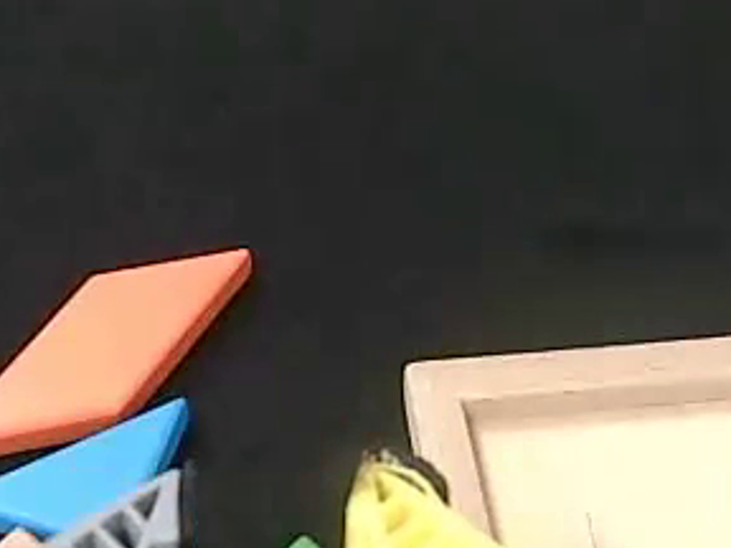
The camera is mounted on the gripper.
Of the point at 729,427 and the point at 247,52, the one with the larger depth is the point at 247,52.
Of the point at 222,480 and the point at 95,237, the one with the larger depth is the point at 95,237.
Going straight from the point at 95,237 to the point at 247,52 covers 7 centimeters.
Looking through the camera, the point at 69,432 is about 21 centimeters away.
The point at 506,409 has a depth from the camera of 22 centimeters.
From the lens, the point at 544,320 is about 24 centimeters away.
